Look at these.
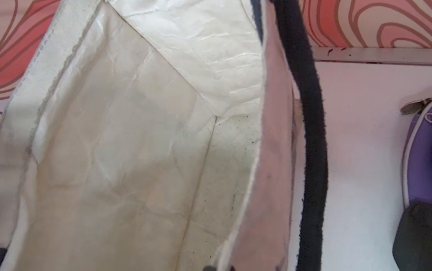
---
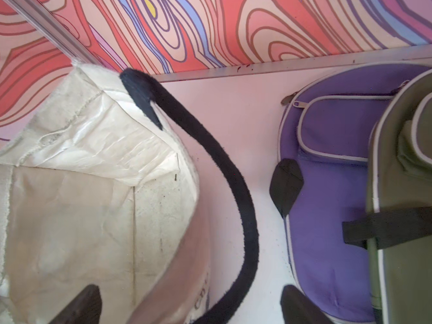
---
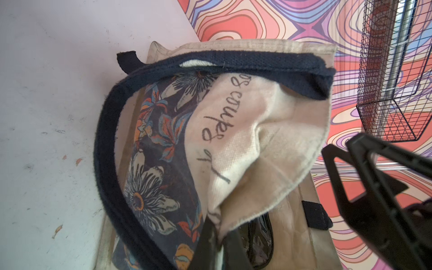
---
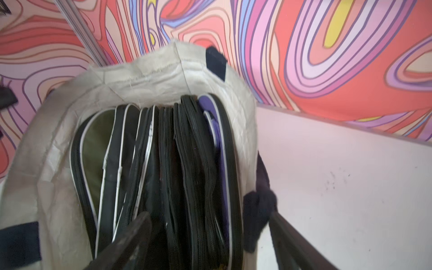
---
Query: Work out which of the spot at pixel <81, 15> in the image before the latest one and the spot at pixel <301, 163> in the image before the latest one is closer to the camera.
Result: the spot at pixel <301, 163> in the image before the latest one
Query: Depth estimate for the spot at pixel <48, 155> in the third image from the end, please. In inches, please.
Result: around 8.8 inches
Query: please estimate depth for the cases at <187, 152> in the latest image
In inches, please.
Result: around 9.2 inches
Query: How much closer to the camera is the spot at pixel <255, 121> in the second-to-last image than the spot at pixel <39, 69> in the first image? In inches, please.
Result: 5.4 inches
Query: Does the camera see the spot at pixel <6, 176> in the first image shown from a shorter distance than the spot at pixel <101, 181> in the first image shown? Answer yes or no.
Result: yes
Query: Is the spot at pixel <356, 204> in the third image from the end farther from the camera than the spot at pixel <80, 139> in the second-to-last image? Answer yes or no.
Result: yes
